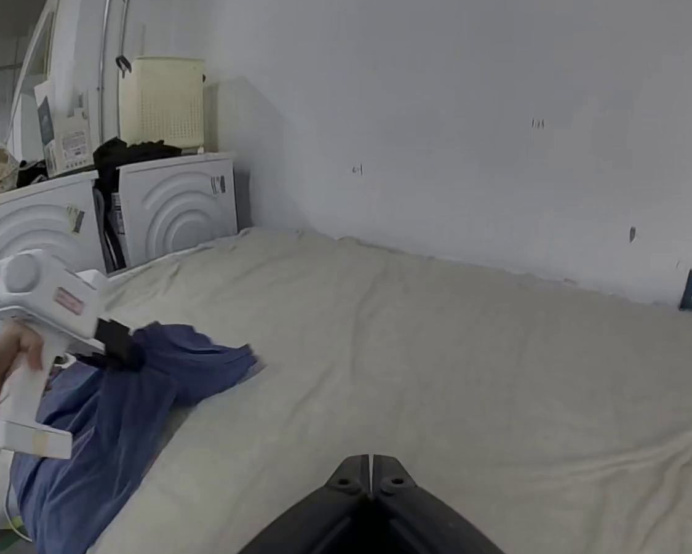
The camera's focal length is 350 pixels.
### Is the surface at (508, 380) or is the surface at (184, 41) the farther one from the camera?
In terms of distance to the camera, between the surface at (508, 380) and the surface at (184, 41) the larger belongs to the surface at (184, 41).

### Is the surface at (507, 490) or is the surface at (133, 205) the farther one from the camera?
In terms of distance to the camera, between the surface at (507, 490) and the surface at (133, 205) the larger belongs to the surface at (133, 205).

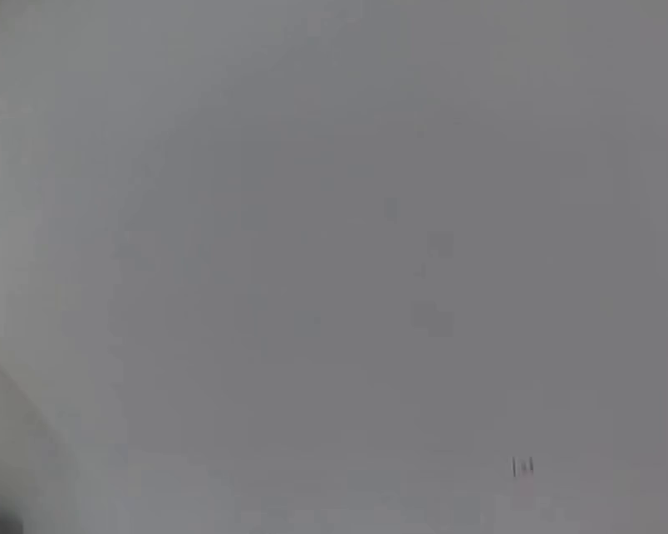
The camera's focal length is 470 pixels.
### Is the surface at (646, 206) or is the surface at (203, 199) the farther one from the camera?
In terms of distance to the camera, between the surface at (646, 206) and the surface at (203, 199) the larger belongs to the surface at (203, 199).

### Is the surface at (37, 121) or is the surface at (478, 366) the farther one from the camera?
In terms of distance to the camera, between the surface at (37, 121) and the surface at (478, 366) the larger belongs to the surface at (37, 121).

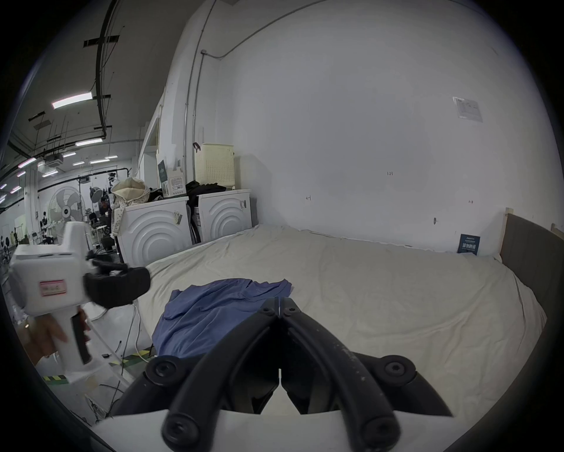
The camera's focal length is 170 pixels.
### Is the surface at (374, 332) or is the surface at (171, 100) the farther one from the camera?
In terms of distance to the camera, between the surface at (374, 332) and the surface at (171, 100) the larger belongs to the surface at (171, 100).

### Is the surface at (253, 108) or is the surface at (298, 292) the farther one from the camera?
In terms of distance to the camera, between the surface at (253, 108) and the surface at (298, 292) the larger belongs to the surface at (253, 108).

